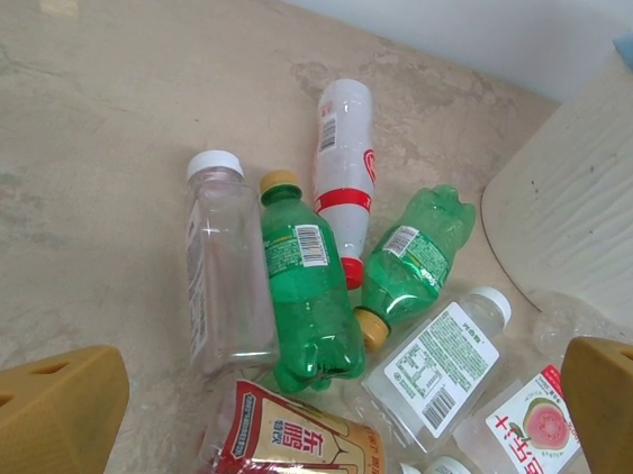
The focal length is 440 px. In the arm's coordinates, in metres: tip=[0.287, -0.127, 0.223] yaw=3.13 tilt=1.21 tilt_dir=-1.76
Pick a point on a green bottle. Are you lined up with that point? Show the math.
Green bottle: pixel (308, 294)
Where the gripper would land if lowered straight down: below the picture
Gap right in the picture ≈ 0.049 m
Gap up in the picture ≈ 0.102 m
Picture right, in the arm's axes = (cos(yaw), sin(yaw)) = (cos(3.13), sin(3.13)) = (-1.000, 0.012)
Picture up, in the arm's axes = (-sin(yaw), cos(yaw)) = (-0.012, -1.000)
Move = gap right × picture right + gap up × picture up = 0.049 × (-1.000, 0.012) + 0.102 × (-0.012, -1.000) = (-0.050, -0.101) m
Goal = tip + move = (0.287, -0.127) + (-0.050, -0.101) = (0.237, -0.228) m
Distance to move = √((-0.050)² + (-0.101)²) = 0.113 m
Lined up (within 0.02 m)? 0.113 ≥ 0.02, so no
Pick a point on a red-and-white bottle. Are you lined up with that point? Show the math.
Red-and-white bottle: pixel (342, 160)
Where the gripper would land if lowered straight down: below the picture
Gap right in the picture ≈ 0.073 m
Gap up in the picture ≈ 0.239 m
Picture right, in the arm's axes = (cos(yaw), sin(yaw)) = (cos(3.13), sin(3.13)) = (-1.000, 0.012)
Picture up, in the arm's axes = (-sin(yaw), cos(yaw)) = (-0.012, -1.000)
Move = gap right × picture right + gap up × picture up = 0.073 × (-1.000, 0.012) + 0.239 × (-0.012, -1.000) = (-0.076, -0.238) m
Goal = tip + move = (0.287, -0.127) + (-0.076, -0.238) = (0.211, -0.365) m
Distance to move = √((-0.076)² + (-0.238)²) = 0.250 m
Lined up (within 0.02 m)? 0.250 ≥ 0.02, so no
